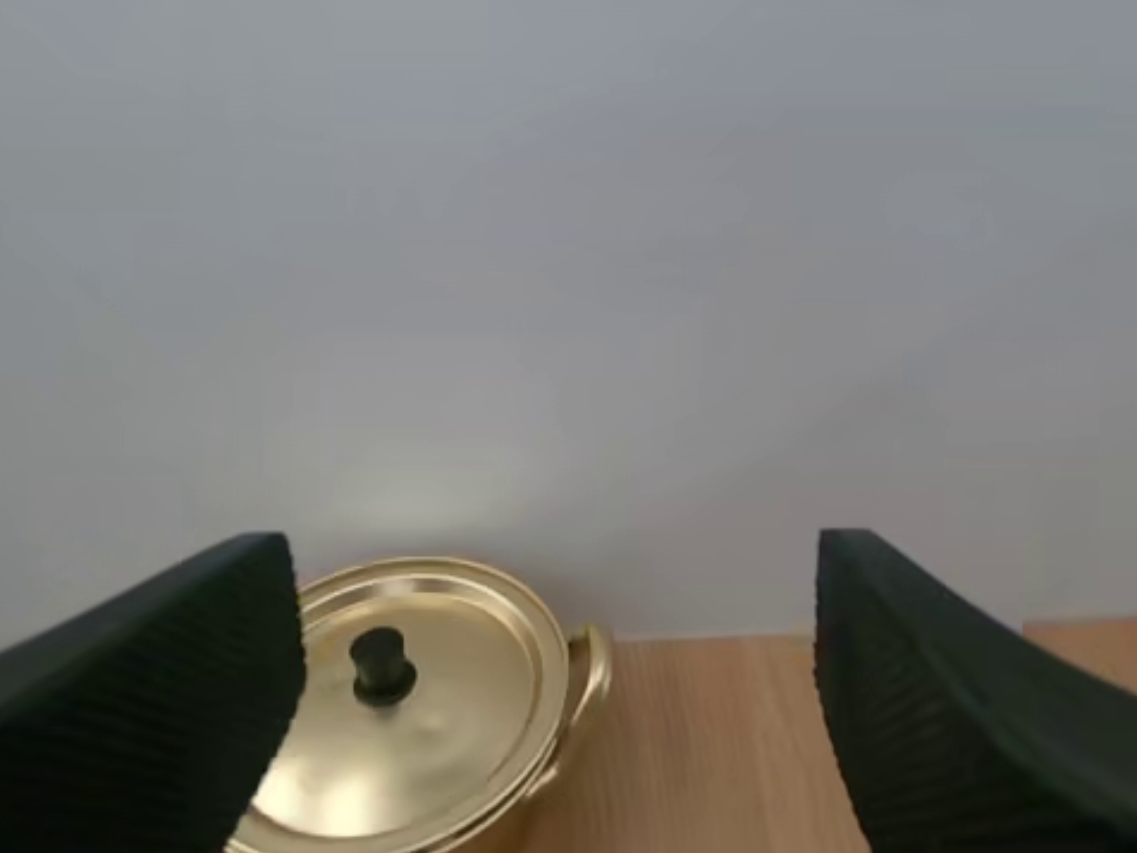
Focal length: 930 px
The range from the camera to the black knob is 0.401 m.
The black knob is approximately 0.025 m in width.
